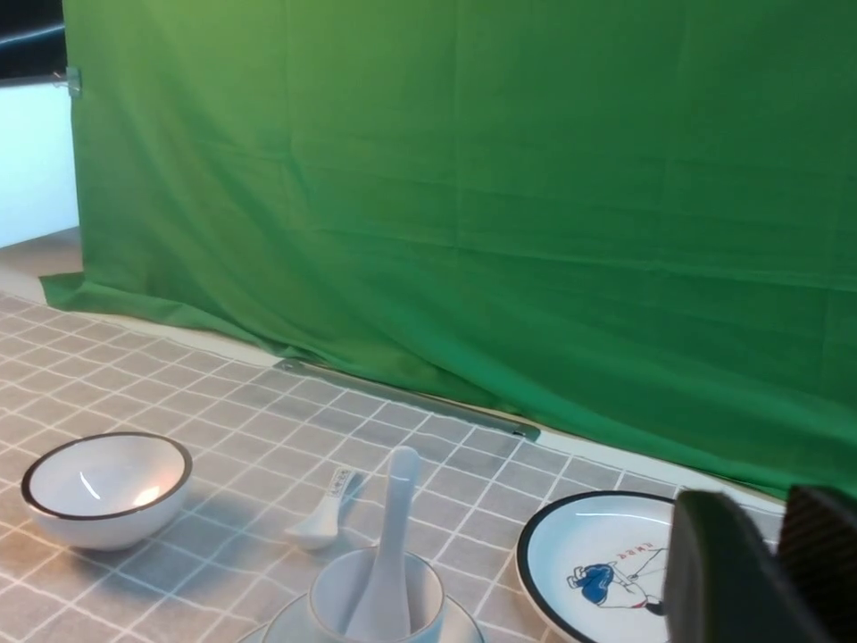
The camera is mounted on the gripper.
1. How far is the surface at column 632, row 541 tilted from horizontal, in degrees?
5
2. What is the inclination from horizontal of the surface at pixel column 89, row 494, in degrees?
23
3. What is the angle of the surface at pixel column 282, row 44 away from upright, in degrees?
4
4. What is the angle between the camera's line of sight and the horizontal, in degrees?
23
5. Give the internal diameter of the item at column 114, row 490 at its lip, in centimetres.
10.4
